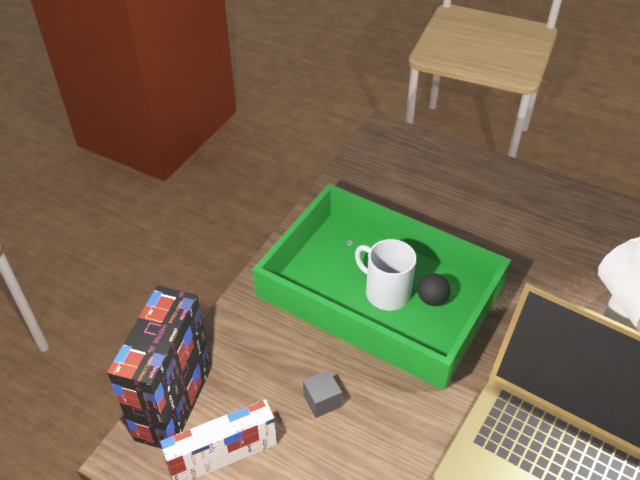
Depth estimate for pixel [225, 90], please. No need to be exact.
9 ft.
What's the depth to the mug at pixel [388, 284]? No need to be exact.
4 ft.
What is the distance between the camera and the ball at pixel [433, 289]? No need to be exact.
4 ft.
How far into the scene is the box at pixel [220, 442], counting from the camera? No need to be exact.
3 ft.
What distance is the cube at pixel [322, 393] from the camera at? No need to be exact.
4 ft.
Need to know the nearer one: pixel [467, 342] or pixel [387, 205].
Pixel [467, 342].
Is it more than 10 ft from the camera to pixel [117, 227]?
No.
